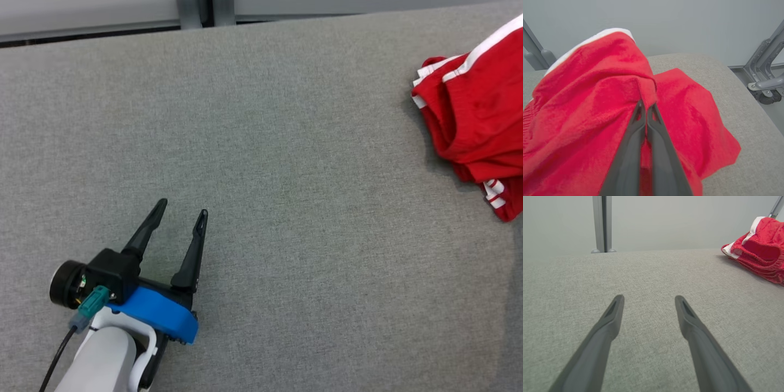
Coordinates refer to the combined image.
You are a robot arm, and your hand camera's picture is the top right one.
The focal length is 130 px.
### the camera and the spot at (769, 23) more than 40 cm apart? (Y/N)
Y

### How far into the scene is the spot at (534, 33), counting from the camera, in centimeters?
44.5

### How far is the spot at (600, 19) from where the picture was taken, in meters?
0.462

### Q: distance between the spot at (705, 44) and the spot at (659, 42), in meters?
0.233

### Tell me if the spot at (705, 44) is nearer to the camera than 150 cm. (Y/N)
Y

